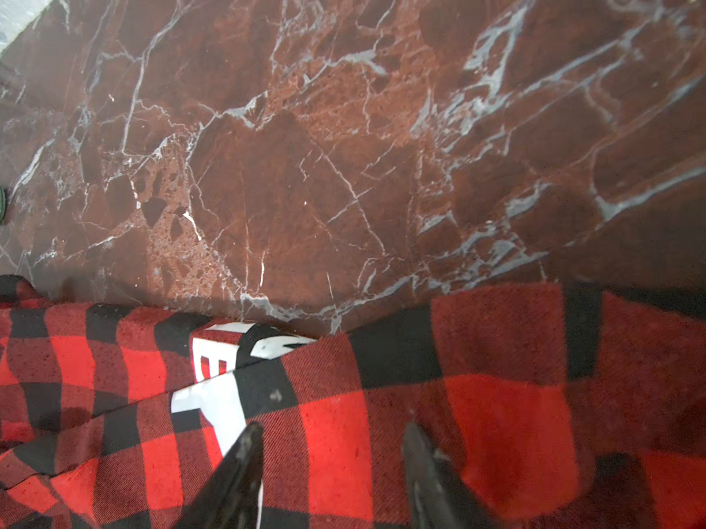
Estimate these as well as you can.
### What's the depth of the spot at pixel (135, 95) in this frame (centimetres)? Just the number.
24.4

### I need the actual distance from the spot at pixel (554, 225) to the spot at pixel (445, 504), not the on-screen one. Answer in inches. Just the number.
4.2

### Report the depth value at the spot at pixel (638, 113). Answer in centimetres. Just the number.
11.8

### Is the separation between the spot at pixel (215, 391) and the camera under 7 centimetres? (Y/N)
N

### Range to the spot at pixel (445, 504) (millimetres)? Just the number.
63

